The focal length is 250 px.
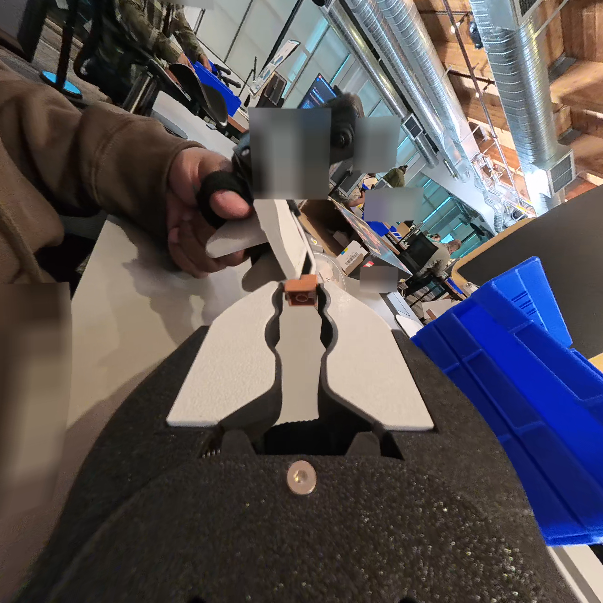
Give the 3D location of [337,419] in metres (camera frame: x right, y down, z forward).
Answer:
(0.010, 0.034, 0.072)

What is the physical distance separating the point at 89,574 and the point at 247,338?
0.195ft

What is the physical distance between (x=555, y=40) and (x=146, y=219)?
4985 mm

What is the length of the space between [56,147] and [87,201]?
4.0 centimetres

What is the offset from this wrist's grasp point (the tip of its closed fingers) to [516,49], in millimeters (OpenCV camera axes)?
(1965, -2298, 2168)

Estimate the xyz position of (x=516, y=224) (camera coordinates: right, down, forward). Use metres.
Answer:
(0.516, -0.184, 0.607)

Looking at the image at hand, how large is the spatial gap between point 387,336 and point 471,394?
0.230 metres

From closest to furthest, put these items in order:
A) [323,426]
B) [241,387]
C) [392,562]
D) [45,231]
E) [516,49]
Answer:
[392,562] < [241,387] < [45,231] < [323,426] < [516,49]

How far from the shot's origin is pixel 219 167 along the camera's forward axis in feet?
0.602

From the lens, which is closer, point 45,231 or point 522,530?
point 522,530

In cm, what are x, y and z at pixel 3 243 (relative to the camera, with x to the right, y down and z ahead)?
(-14.3, -2.8, 12.2)

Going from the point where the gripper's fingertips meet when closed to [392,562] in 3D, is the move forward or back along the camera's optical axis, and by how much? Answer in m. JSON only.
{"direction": "back", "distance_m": 0.104}

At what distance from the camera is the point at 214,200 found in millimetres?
162

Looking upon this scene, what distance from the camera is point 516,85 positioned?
2612mm

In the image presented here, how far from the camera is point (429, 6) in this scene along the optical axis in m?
3.980

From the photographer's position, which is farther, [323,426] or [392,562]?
[323,426]

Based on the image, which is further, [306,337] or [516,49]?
[516,49]

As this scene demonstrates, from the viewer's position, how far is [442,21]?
4.002 m

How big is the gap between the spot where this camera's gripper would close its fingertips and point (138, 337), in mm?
118

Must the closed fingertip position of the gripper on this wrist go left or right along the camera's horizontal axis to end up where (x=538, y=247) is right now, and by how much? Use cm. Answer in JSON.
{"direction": "right", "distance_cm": 53.2}

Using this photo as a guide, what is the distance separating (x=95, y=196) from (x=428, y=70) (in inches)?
237.60

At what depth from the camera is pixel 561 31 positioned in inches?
111.28

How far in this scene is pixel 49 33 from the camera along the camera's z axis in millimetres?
2383

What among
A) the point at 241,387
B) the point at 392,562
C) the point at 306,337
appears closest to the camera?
the point at 392,562

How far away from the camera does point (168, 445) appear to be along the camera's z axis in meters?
0.058

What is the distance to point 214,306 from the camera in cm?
24.0

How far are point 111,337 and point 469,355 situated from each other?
321 millimetres
